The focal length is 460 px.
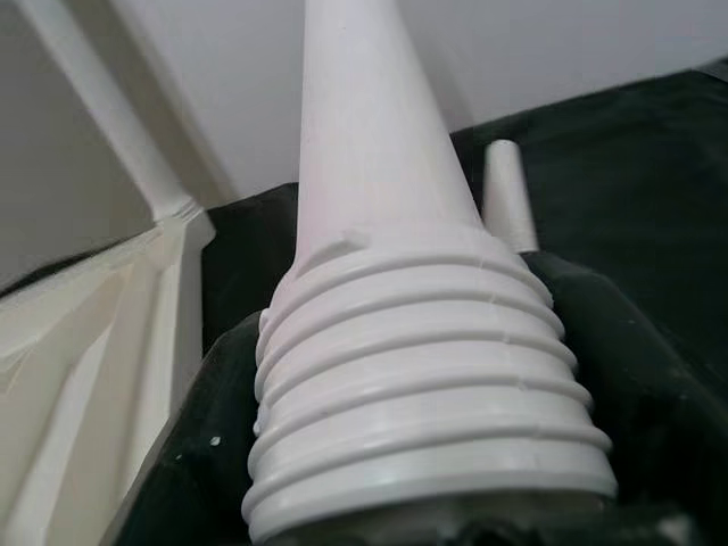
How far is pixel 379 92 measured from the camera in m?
0.110

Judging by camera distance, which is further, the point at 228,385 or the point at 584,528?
the point at 228,385

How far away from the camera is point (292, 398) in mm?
60

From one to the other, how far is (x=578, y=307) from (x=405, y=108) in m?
0.061

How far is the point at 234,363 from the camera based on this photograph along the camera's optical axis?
0.240 feet

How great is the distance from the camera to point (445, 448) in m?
0.053

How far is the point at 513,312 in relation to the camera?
6.2 cm

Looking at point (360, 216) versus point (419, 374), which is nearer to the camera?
point (419, 374)

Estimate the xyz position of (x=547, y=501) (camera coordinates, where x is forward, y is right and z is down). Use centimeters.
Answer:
(5.6, 2.2, 2.8)

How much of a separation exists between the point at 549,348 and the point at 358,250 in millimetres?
29

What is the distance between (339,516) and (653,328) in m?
0.048

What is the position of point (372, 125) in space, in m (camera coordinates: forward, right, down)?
(0.100, 0.001, -0.031)

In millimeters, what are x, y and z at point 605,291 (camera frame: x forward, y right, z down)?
(70, 36, 4)

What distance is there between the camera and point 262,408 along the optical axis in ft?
0.206

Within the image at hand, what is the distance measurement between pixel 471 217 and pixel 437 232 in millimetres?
24

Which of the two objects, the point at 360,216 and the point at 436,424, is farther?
the point at 360,216

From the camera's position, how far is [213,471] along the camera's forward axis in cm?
6.0

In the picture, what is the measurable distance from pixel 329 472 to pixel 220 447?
0.017m

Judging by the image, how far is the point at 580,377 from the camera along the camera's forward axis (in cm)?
6.7

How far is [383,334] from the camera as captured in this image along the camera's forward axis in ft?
0.186

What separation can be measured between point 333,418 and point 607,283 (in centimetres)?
4.7
